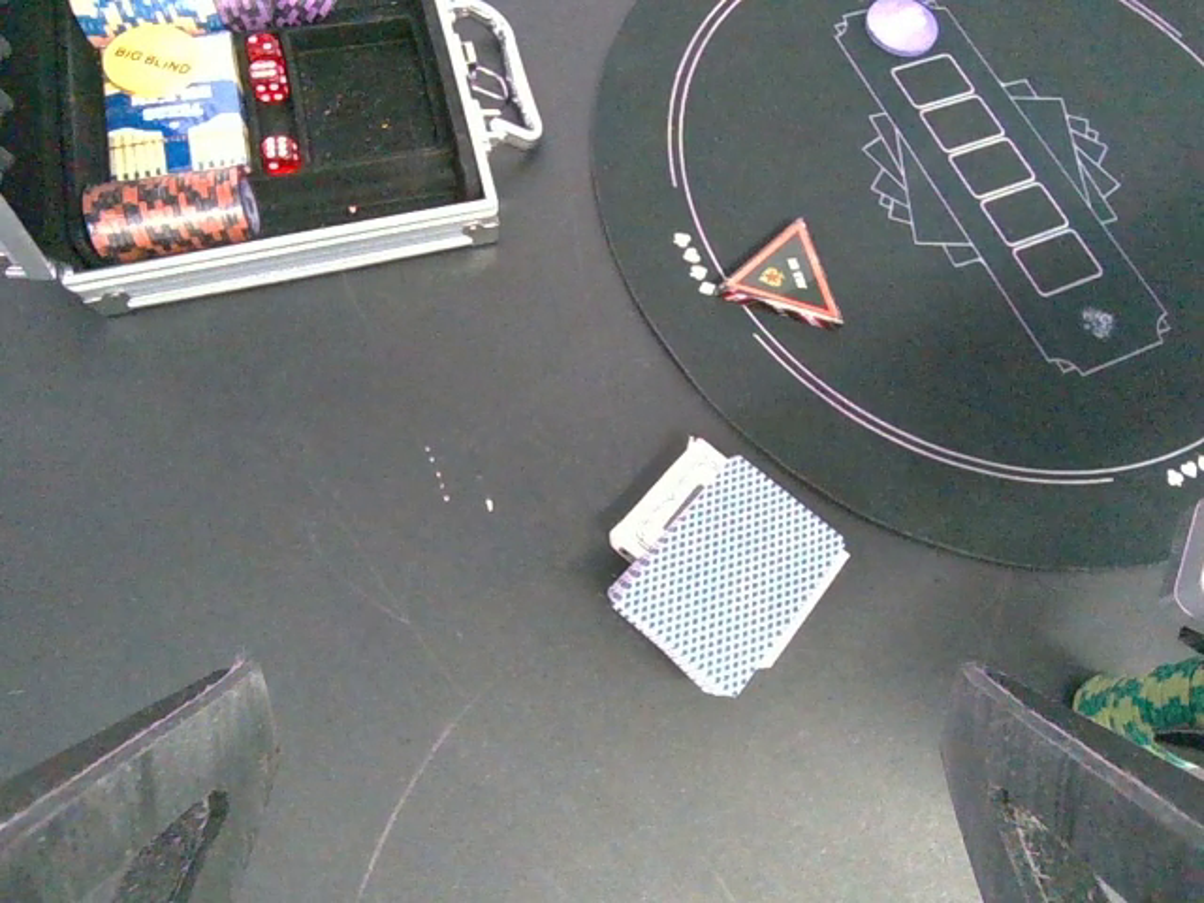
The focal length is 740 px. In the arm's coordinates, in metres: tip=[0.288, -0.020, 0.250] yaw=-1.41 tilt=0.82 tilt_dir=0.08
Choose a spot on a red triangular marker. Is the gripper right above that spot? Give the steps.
Red triangular marker: at (789, 273)
Going straight down, the gripper lands at: (561, 735)
Offset right in the image ≈ 0.115 m
Offset up in the image ≈ 0.233 m
Image right, in the arm's axes = (cos(yaw), sin(yaw)) = (cos(-1.41), sin(-1.41)) = (0.160, -0.987)
Image up, in the arm's axes = (-sin(yaw), cos(yaw)) = (0.987, 0.160)
Move = offset right · image right + offset up · image up = 0.115 · (0.160, -0.987) + 0.233 · (0.987, 0.160) = (0.248, -0.076) m
Target = tip + move = (0.288, -0.020) + (0.248, -0.076) = (0.536, -0.096) m
Distance to move = √(0.248² + (-0.076)²) = 0.259 m
Lined up (within 0.02 m)? 0.259 ≥ 0.02, so no
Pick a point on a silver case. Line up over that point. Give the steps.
Silver case: at (285, 230)
Going straight down, the gripper lands at: (561, 735)
Offset right in the image ≈ -0.148 m
Offset up in the image ≈ 0.237 m
Image right, in the arm's axes = (cos(yaw), sin(yaw)) = (cos(-1.41), sin(-1.41)) = (0.160, -0.987)
Image up, in the arm's axes = (-sin(yaw), cos(yaw)) = (0.987, 0.160)
Move = offset right · image right + offset up · image up = -0.148 · (0.160, -0.987) + 0.237 · (0.987, 0.160) = (0.210, 0.184) m
Target = tip + move = (0.288, -0.020) + (0.210, 0.184) = (0.498, 0.164) m
Distance to move = √(0.210² + 0.184²) = 0.279 m
Lined up already (within 0.02 m)? 0.279 ≥ 0.02, so no
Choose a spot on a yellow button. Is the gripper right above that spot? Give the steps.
Yellow button: at (157, 53)
Going straight down, the gripper lands at: (561, 735)
Offset right in the image ≈ -0.225 m
Offset up in the image ≈ 0.331 m
Image right, in the arm's axes = (cos(yaw), sin(yaw)) = (cos(-1.41), sin(-1.41)) = (0.160, -0.987)
Image up, in the arm's axes = (-sin(yaw), cos(yaw)) = (0.987, 0.160)
Move = offset right · image right + offset up · image up = -0.225 · (0.160, -0.987) + 0.331 · (0.987, 0.160) = (0.291, 0.275) m
Target = tip + move = (0.288, -0.020) + (0.291, 0.275) = (0.579, 0.255) m
Distance to move = √(0.291² + 0.275²) = 0.400 m
Lined up (within 0.02 m)? 0.400 ≥ 0.02, so no
